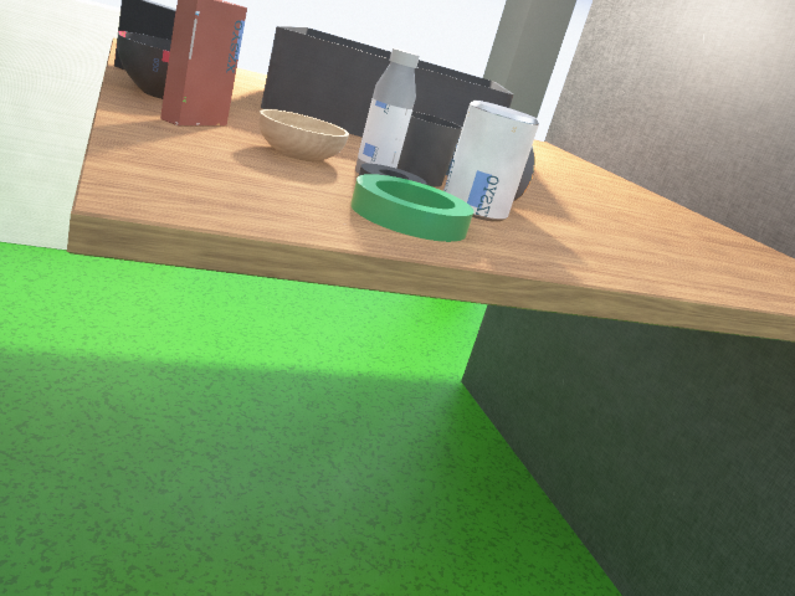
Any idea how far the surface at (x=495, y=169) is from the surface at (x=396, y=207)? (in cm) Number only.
15.8
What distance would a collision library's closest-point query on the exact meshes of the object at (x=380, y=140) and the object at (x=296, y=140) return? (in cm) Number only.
1.6
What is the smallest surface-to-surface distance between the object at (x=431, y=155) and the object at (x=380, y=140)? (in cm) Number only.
1.0
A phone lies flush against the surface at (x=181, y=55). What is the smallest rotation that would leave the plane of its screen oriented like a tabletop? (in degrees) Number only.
90
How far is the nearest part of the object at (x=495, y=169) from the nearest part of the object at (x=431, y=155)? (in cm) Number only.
3.9
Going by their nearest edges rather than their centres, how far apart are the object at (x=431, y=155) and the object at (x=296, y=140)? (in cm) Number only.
6.4
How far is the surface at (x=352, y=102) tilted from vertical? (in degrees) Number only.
0
